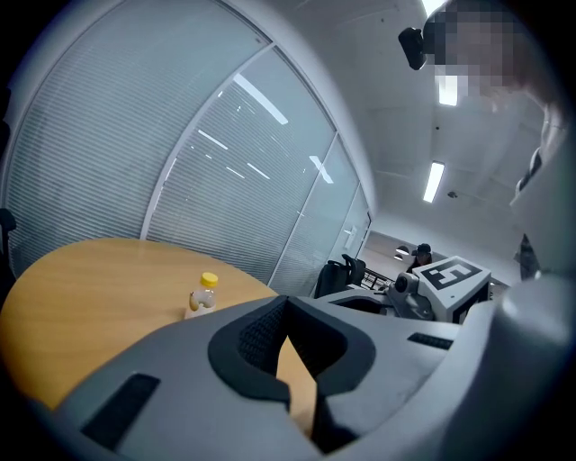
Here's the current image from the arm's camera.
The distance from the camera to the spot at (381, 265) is 4.5 m.
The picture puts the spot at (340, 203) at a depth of 1.9 m.
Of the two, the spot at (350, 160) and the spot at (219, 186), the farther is the spot at (350, 160).
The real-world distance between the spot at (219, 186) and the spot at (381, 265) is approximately 5.7 m.
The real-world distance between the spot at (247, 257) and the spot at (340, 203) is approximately 1.5 m.
